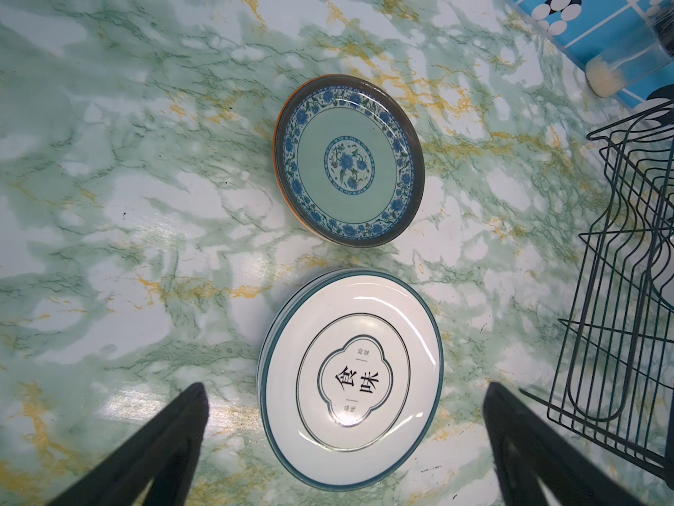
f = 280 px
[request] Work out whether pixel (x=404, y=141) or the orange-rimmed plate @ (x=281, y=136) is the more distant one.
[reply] pixel (x=404, y=141)
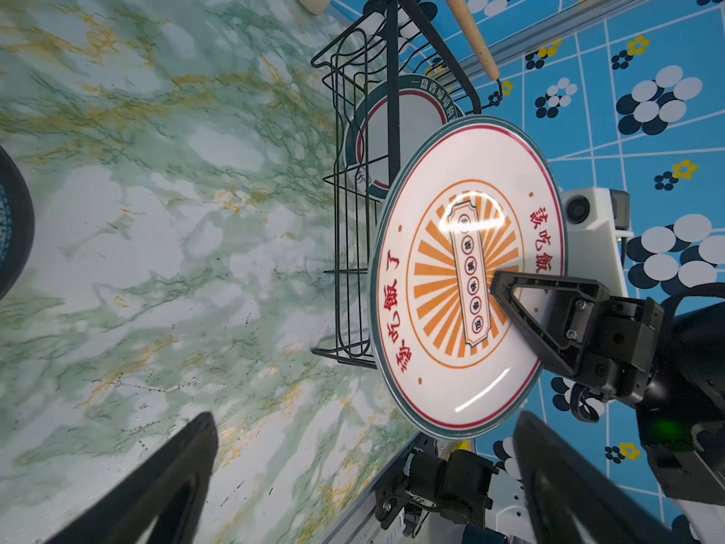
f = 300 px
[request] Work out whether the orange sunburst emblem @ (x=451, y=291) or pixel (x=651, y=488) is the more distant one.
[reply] pixel (x=651, y=488)
